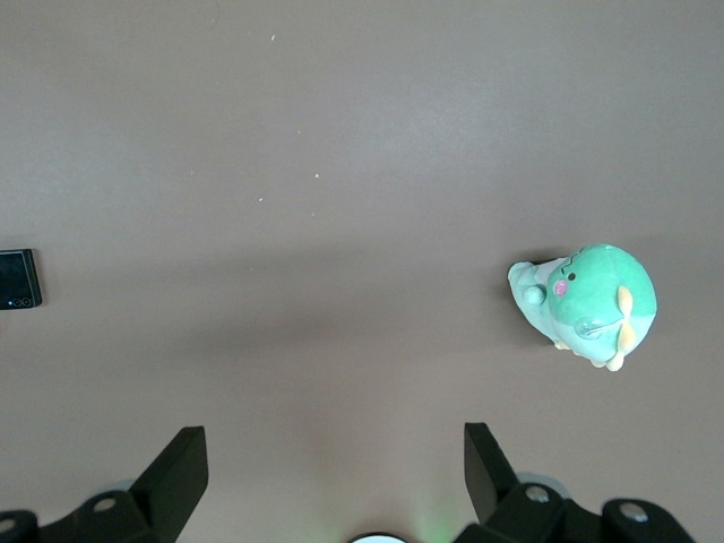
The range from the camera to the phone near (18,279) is 607 mm.
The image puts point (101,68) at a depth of 561 mm.
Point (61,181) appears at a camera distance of 593 mm.
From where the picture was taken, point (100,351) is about 643 mm away.
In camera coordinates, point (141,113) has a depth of 572 mm.
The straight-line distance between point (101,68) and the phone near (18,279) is 313 mm.
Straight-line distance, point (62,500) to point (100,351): 272 mm.
